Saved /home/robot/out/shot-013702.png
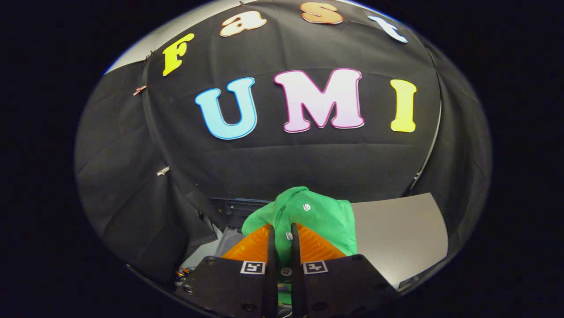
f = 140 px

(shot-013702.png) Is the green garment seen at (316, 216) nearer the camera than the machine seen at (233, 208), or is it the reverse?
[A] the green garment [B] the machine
[A]
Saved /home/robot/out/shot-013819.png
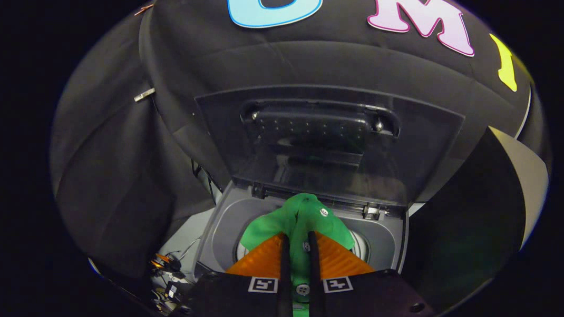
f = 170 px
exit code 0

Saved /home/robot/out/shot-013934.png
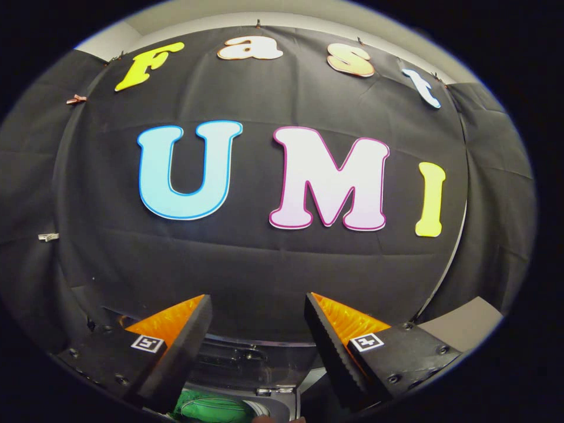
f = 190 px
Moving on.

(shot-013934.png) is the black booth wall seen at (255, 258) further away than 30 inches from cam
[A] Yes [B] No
[B]
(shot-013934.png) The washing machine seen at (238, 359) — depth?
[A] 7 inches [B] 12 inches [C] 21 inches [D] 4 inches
[A]
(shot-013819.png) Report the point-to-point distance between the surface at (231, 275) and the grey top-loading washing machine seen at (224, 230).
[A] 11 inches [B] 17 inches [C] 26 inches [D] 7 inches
[A]
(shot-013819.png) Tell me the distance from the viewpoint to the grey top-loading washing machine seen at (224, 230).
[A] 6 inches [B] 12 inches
[B]
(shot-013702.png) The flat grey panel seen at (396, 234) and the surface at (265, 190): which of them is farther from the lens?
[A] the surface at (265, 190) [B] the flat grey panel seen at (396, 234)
[A]
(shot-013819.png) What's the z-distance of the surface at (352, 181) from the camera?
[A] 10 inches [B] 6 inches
[A]
